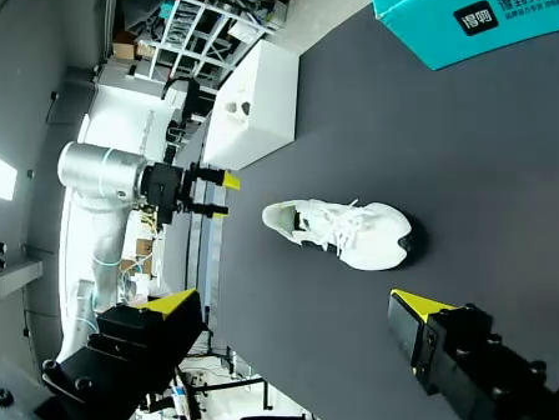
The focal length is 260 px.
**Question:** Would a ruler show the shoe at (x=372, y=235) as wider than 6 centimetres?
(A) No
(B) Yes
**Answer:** (B)

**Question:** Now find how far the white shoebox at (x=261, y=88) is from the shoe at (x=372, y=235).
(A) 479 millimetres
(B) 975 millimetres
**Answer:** (A)

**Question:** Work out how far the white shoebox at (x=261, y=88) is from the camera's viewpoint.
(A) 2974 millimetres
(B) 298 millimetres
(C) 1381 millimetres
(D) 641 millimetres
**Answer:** (D)

